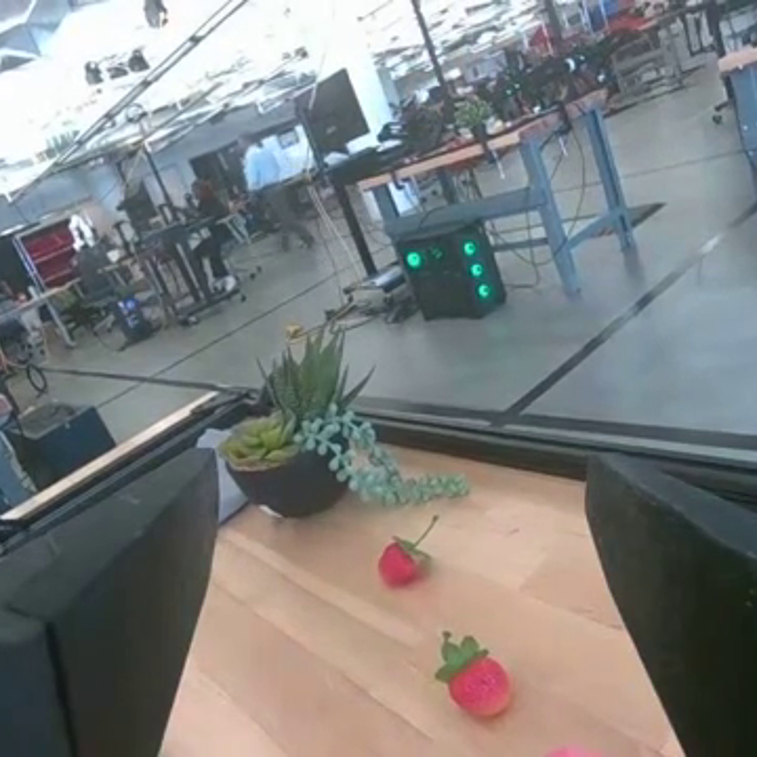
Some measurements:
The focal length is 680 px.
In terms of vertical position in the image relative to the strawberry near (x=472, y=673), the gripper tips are further up.
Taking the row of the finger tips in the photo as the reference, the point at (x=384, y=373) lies above it.
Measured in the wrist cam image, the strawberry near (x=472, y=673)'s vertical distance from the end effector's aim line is 184mm down.
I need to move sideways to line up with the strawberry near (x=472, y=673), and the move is 46mm to the right.
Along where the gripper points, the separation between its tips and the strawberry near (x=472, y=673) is 152mm.
